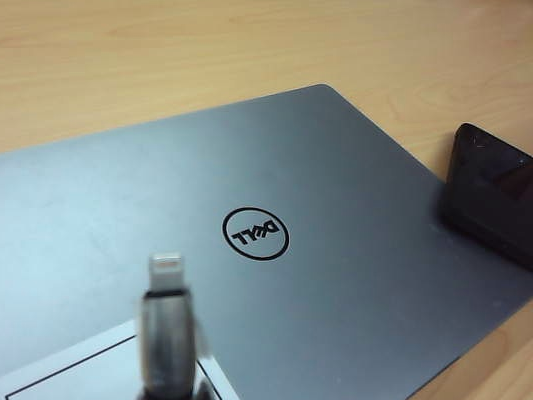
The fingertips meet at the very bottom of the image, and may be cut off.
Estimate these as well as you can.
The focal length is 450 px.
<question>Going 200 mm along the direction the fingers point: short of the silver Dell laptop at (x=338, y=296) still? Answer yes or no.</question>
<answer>No</answer>
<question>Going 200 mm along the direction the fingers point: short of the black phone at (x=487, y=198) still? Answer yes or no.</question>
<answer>Yes</answer>
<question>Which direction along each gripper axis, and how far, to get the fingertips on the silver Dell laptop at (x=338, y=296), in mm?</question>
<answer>Go 72 mm right, 79 mm down and 132 mm forward.</answer>
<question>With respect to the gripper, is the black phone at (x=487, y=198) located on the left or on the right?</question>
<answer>right</answer>
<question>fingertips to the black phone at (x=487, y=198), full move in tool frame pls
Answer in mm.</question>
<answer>The TCP reaches the black phone at (x=487, y=198) after a tool-frame translation of 208 mm right, 76 mm down and 247 mm forward.</answer>
